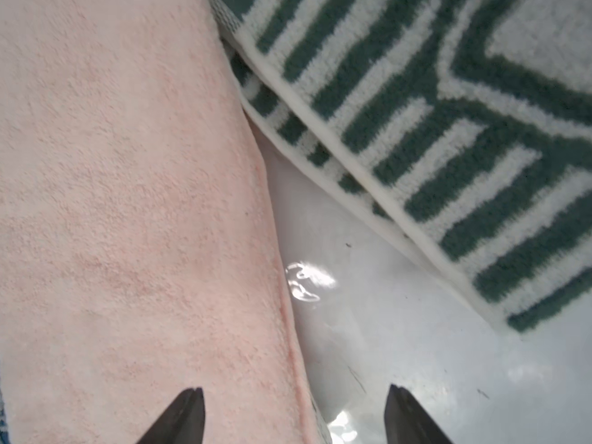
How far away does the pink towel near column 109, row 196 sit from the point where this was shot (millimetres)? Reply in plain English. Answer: Estimated at 146 mm.
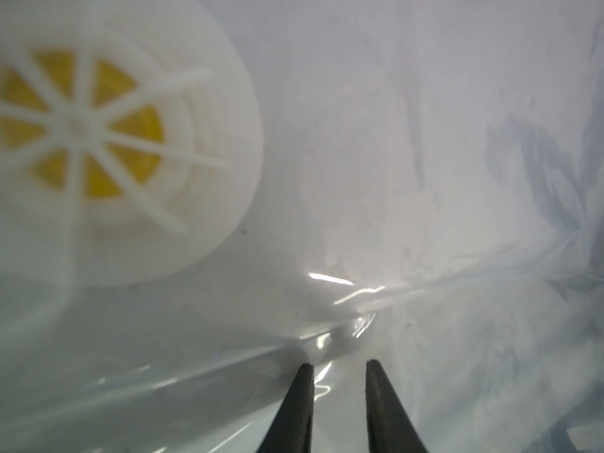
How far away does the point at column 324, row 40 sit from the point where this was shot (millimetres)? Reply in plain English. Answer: Estimated at 62 mm.
